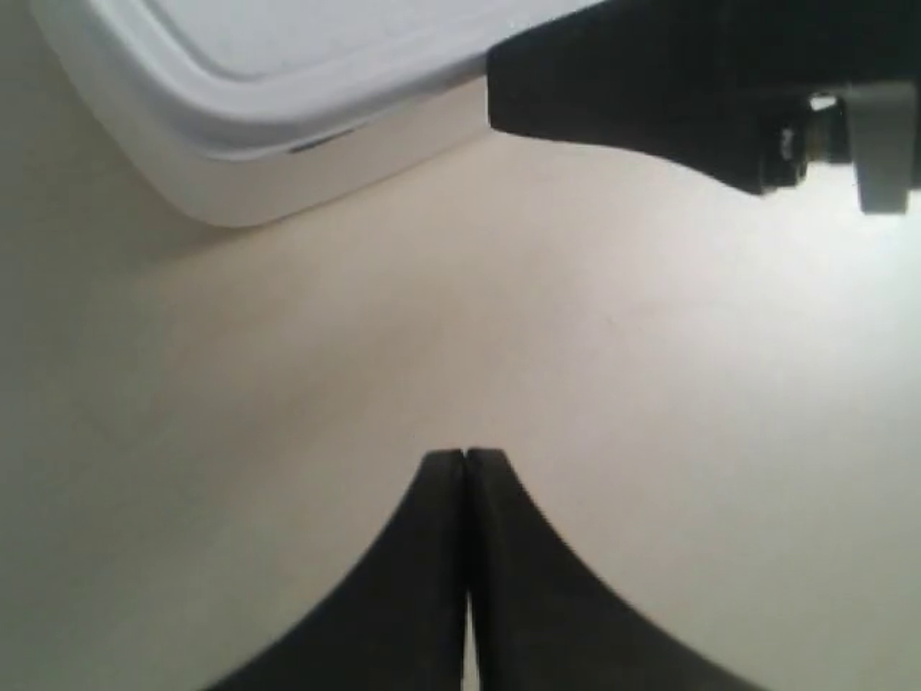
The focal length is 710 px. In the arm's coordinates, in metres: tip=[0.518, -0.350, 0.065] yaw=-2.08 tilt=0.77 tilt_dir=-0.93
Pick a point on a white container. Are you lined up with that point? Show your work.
White container: at (243, 101)
Spot straight below the gripper: (349, 522)
Offset right in the picture ≈ -0.044 m
Offset up in the picture ≈ 0.071 m
Picture right, in the arm's axes = (cos(yaw), sin(yaw)) = (cos(-2.08), sin(-2.08)) = (-0.487, -0.873)
Picture up, in the arm's axes = (-sin(yaw), cos(yaw)) = (0.873, -0.487)
Move = offset right · picture right + offset up · picture up = -0.044 · (-0.487, -0.873) + 0.071 · (0.873, -0.487) = (0.083, 0.004) m
Goal = tip + move = (0.518, -0.350) + (0.083, 0.004) = (0.601, -0.346) m
Length of the move = √(0.083² + 0.004²) = 0.083 m
Lined up (within 0.02 m)? 0.083 ≥ 0.02, so no
